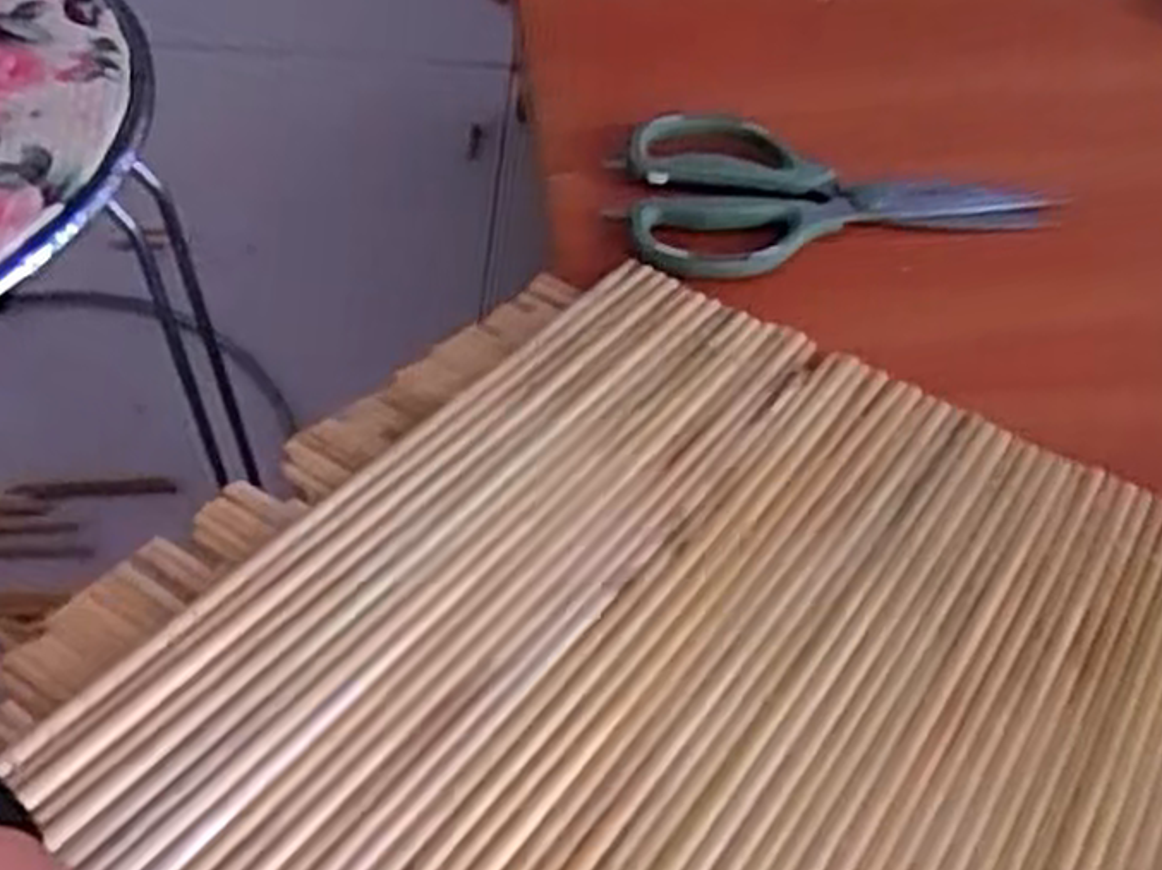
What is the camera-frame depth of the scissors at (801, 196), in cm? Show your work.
Opposite edges: (627, 205), (1056, 205)
Physical size across the line of sight: about 21.1 cm
Size in the image = 1056 - 627 = 429 px
Focal length: about 1370 px
Distance from the camera = focal length * physical size / size in the image = 1370 * 21.1 / 429 = 67.4 cm
